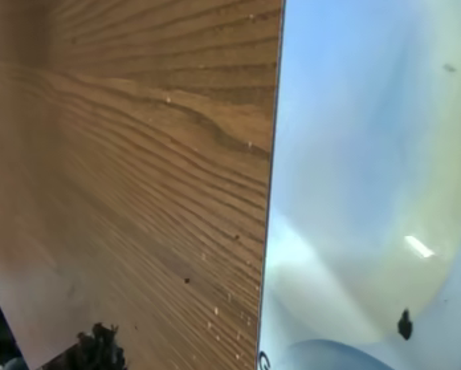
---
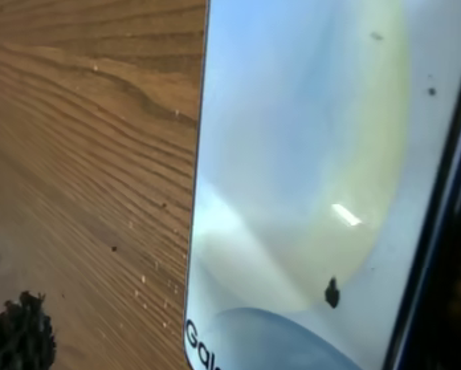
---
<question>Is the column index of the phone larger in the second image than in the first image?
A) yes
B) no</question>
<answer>B)</answer>
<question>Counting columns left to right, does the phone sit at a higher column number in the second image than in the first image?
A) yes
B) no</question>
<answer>B)</answer>
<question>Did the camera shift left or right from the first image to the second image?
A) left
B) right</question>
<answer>B)</answer>
